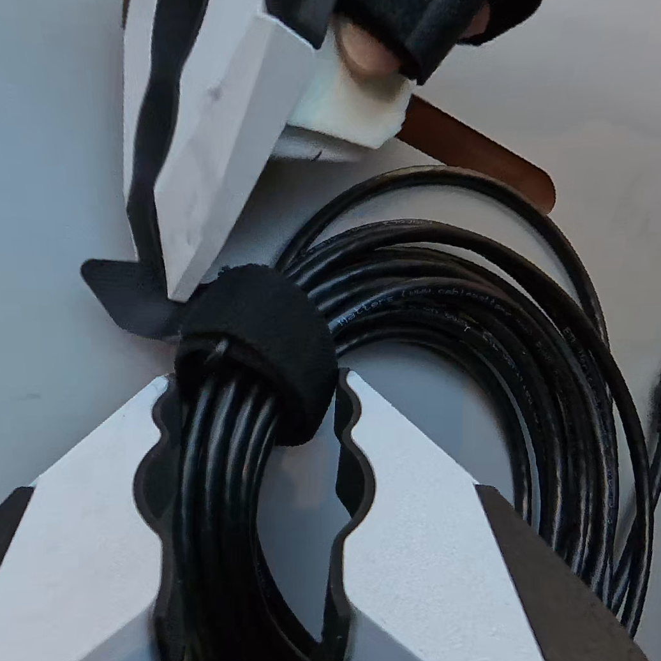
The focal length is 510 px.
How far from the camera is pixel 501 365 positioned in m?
0.207

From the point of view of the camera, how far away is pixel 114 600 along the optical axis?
0.063m

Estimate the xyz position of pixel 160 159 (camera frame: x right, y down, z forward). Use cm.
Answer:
(-4.4, -4.1, 13.4)

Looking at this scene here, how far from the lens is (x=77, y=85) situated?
157mm

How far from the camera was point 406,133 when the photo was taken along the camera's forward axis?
220mm

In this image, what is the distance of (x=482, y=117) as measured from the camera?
0.794 ft

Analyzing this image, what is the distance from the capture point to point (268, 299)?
124 mm

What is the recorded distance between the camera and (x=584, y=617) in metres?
0.069

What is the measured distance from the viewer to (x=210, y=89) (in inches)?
4.49

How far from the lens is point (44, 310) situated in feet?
0.450
